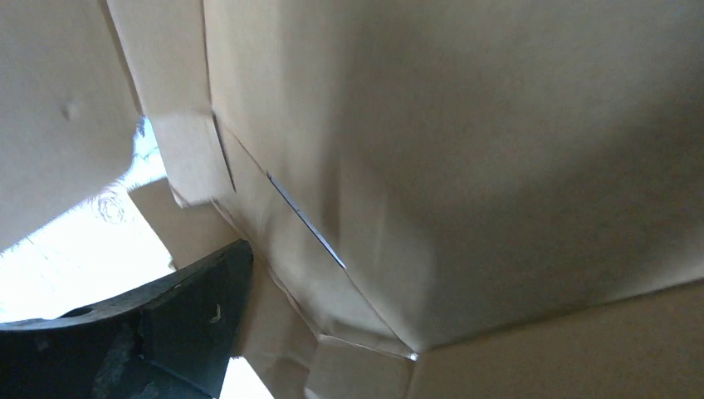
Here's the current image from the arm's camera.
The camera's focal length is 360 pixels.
[INFO] the spot at (228, 256) distance from lens (m): 0.12
[INFO] the spot at (142, 370) depth estimate (m): 0.07
[INFO] the spot at (89, 374) distance from the spot at (228, 256) (m): 0.06
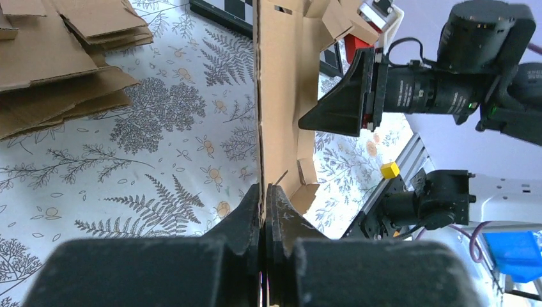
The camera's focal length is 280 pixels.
[INFO] the spot at (91, 171) distance from lens (m): 0.25
[INFO] the spot at (383, 60) depth estimate (m): 0.30
[INFO] the spot at (363, 59) distance from the spot at (494, 246) (m): 0.91
